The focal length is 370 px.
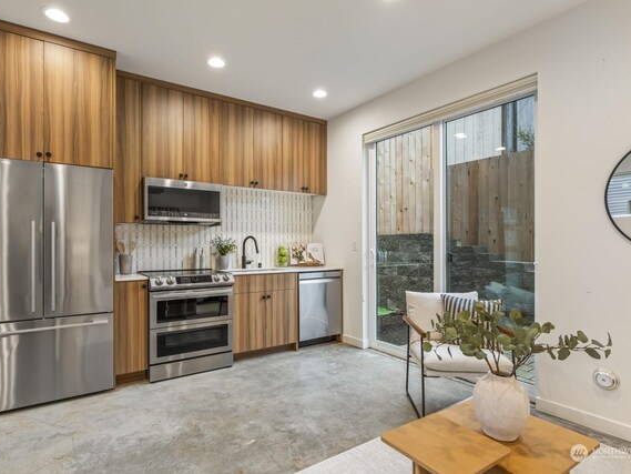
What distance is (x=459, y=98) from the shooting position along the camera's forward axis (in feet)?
10.6

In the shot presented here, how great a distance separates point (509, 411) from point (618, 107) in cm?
207

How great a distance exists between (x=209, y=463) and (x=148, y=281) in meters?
1.71

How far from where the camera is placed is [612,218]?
236 centimetres

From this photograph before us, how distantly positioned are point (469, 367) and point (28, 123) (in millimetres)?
3563

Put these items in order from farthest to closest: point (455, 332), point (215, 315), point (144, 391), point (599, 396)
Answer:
point (215, 315) > point (144, 391) > point (599, 396) > point (455, 332)

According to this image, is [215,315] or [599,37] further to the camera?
[215,315]

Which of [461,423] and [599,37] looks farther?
[599,37]

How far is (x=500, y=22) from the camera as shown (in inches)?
106

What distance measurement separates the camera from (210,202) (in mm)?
3817

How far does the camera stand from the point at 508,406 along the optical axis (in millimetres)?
1457

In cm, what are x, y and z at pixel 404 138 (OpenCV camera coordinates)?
(94, -105, 394)

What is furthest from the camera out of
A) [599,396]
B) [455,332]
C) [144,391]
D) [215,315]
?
[215,315]

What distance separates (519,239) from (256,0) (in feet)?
8.55

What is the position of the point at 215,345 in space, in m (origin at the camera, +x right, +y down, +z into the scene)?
(-0.98, 1.07, 3.56)

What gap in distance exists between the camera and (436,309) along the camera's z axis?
117 inches

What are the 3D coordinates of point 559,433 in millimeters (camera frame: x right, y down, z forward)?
(1027, 828, 1581)

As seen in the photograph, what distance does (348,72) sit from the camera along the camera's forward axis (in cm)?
345

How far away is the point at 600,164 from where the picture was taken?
2420 millimetres

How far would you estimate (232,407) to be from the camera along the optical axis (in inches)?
107

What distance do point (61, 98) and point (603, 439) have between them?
440 cm

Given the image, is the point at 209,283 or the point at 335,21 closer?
the point at 335,21

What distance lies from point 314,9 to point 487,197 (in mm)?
2034
